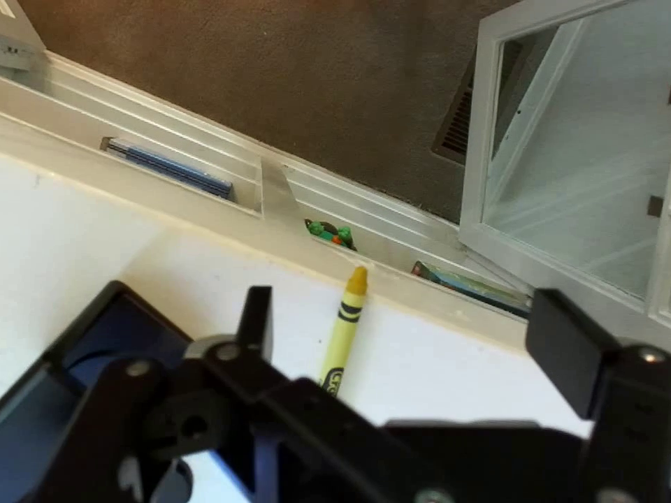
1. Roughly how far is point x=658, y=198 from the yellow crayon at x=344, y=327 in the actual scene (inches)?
24.9 inches
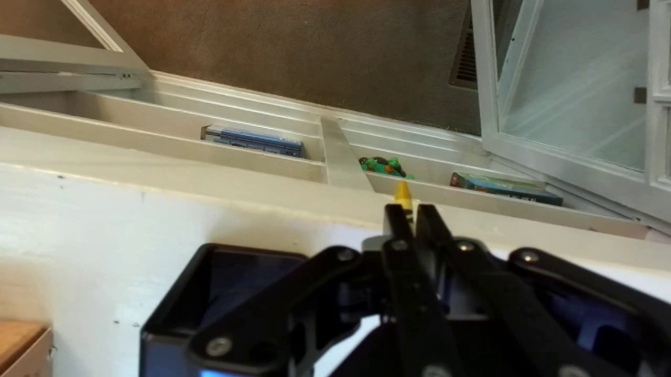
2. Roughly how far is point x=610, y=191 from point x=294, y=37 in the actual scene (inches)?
35.3 inches
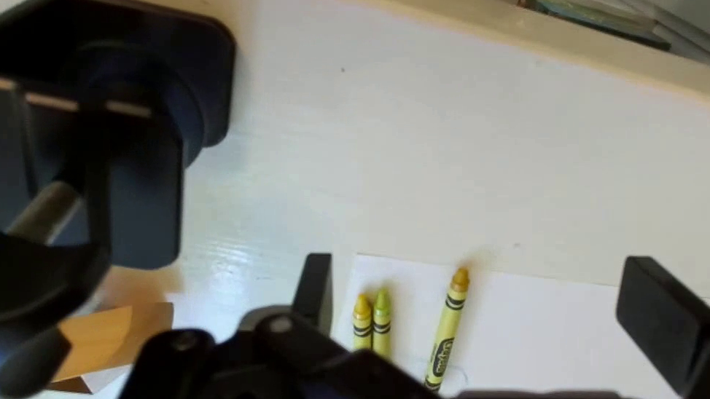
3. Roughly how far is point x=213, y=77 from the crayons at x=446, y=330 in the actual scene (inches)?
6.2 inches
